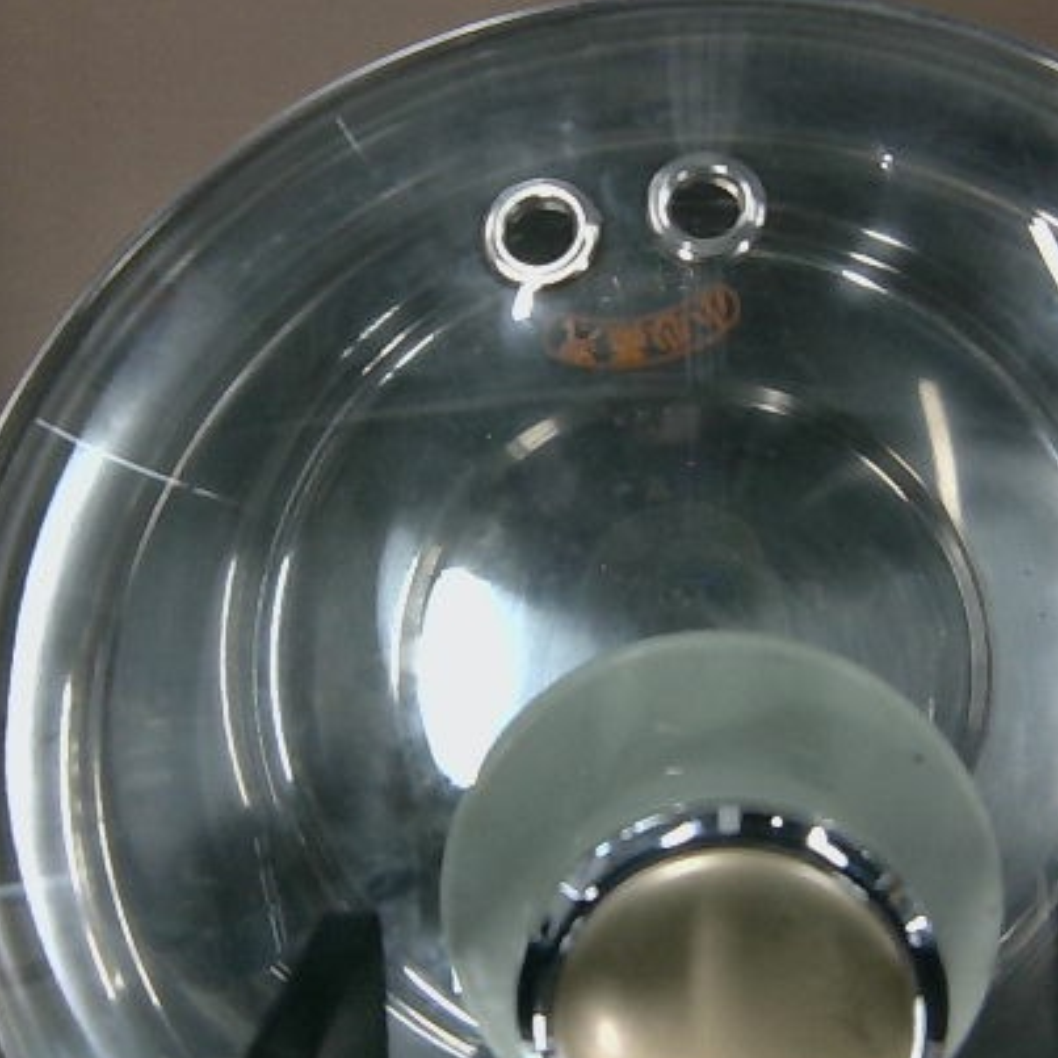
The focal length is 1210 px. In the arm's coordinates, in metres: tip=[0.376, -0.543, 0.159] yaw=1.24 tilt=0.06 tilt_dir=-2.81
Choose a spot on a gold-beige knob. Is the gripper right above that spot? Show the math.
Gold-beige knob: at (736, 988)
Where the gripper would land: (715, 949)
Gap right in the image ~ 0.001 m
Gap up in the image ~ 0.013 m, after correcting for the viewing angle (in raw pixels, the point is below the landing spot)
Image right, in the arm's axes = (cos(yaw), sin(yaw)) = (cos(1.24), sin(1.24)) = (0.325, 0.946)
Image up, in the arm's axes = (-sin(yaw), cos(yaw)) = (-0.946, 0.325)
Move = gap right * image right + gap up * image up = 0.001 * (0.325, 0.946) + 0.013 * (-0.946, 0.325) = (-0.012, 0.005) m
Goal = tip + move = (0.376, -0.543) + (-0.012, 0.005) = (0.364, -0.538) m
Distance to move = sqrt((-0.012)**2 + 0.005**2) = 0.013 m
Lined up (within 0.02 m)? 0.013 < 0.02, so yes
